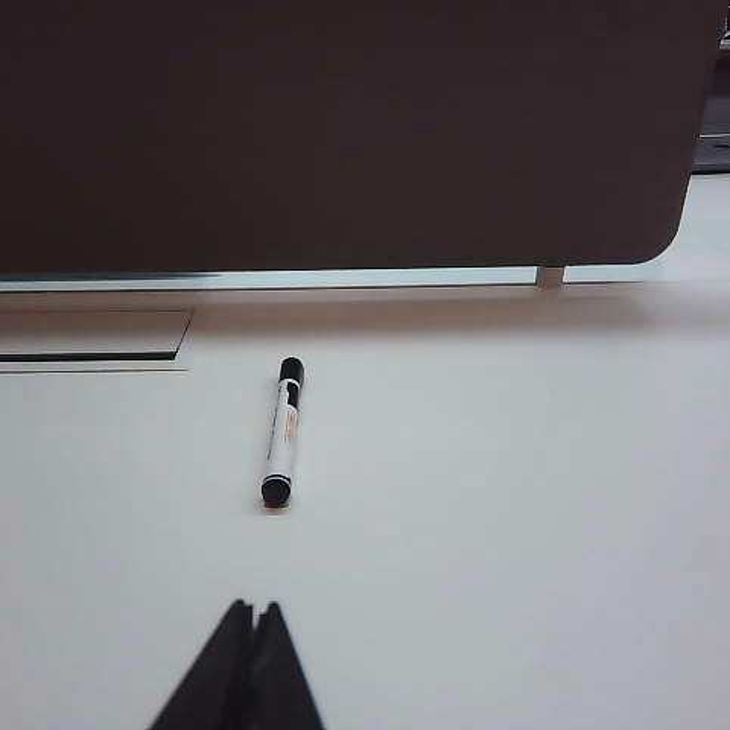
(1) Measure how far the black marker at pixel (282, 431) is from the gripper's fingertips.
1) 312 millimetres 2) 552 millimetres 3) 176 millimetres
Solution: 1
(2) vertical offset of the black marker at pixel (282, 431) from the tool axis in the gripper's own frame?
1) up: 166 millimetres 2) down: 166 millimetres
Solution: 2
